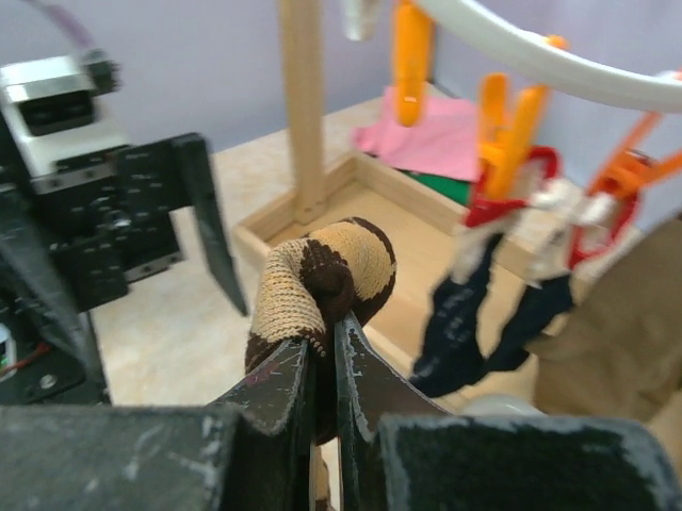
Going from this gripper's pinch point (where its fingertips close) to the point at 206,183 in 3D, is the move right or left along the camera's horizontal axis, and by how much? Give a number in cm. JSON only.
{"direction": "left", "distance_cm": 8.8}

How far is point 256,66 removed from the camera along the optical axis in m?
0.79

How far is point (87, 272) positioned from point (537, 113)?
283mm

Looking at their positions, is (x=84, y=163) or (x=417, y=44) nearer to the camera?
(x=417, y=44)

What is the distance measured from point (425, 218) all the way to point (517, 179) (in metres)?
0.44

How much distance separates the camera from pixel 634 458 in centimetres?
3.1

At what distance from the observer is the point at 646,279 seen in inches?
11.06

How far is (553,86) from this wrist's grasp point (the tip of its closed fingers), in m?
0.13

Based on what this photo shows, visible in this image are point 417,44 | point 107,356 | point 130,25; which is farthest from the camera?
point 130,25

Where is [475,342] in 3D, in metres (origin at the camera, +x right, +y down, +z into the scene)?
(0.106, 0.068, 0.361)

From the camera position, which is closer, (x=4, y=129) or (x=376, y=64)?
(x=4, y=129)

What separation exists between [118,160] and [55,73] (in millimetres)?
58

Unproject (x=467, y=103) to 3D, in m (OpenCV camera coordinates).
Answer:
(0.223, -0.268, 0.813)

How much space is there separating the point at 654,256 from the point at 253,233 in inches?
18.09

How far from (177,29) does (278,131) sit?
22.8 centimetres

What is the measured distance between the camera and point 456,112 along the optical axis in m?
0.78

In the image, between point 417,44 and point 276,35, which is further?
point 276,35

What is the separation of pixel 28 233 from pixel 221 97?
1.952ft

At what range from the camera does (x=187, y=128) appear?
80.5cm

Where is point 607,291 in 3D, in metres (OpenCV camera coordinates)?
(0.175, 0.023, 0.300)

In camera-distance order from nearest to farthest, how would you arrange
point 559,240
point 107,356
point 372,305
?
point 372,305
point 559,240
point 107,356

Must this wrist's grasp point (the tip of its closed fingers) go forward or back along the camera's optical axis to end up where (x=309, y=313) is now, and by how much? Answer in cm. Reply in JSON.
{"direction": "back", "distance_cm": 2.7}

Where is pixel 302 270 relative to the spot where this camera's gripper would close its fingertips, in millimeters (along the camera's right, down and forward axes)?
(-8, -17, -16)

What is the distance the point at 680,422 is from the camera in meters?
0.45

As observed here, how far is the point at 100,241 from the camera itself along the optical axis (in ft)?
0.98

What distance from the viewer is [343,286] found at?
0.448ft

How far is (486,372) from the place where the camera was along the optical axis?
1.271ft
